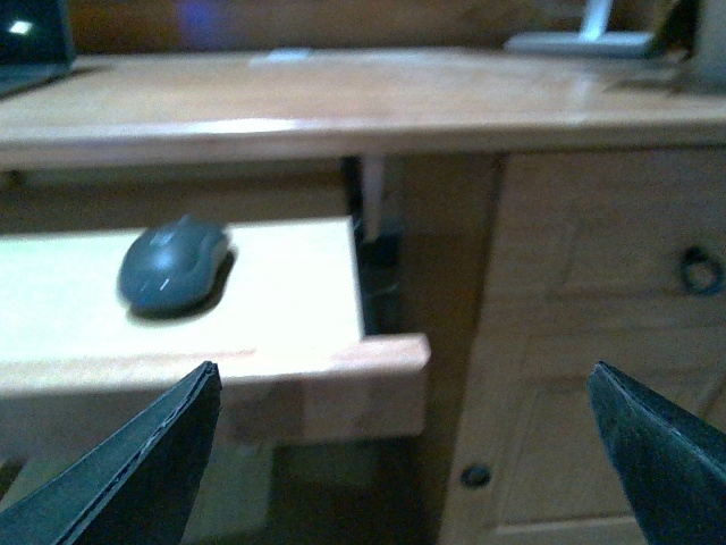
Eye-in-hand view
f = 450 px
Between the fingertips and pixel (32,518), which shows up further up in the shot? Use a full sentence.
The fingertips are further up in the shot.

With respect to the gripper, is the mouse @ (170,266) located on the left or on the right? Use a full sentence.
Relative to my fingers, the mouse @ (170,266) is on my left.

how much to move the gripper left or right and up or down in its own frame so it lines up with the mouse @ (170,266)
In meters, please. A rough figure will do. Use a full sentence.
The alignment correction needed for the mouse @ (170,266) in gripper coordinates is 0.12 meters left and 0.05 meters down.

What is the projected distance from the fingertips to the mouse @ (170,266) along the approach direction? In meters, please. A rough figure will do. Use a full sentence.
The gripper's remaining advance to be level with the mouse @ (170,266) is 0.15 meters.

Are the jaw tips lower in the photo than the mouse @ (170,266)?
Yes.

